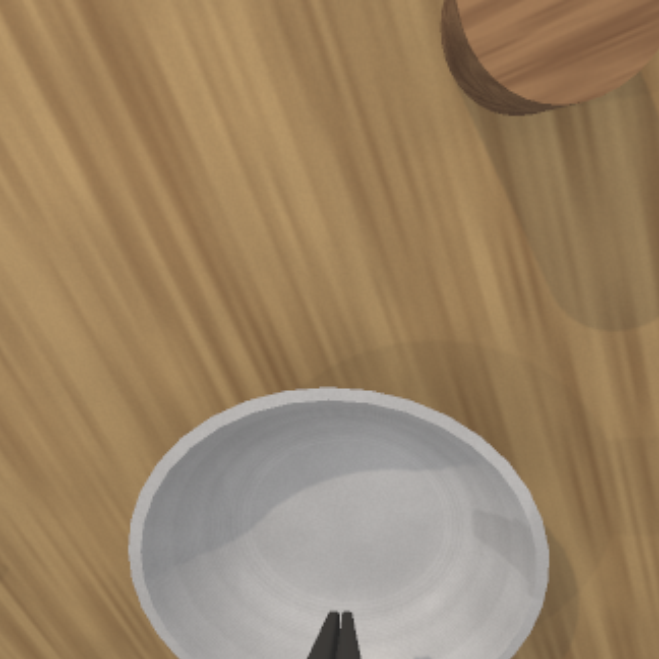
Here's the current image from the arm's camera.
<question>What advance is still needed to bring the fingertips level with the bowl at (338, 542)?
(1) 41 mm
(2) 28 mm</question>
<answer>1</answer>
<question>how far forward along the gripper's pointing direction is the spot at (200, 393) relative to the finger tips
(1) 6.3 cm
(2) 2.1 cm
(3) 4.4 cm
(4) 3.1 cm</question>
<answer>3</answer>
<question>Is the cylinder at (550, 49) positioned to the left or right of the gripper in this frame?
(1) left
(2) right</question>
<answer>2</answer>
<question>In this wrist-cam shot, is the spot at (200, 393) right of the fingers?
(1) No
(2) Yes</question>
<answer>1</answer>
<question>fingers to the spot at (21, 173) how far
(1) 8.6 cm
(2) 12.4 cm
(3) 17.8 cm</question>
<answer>2</answer>
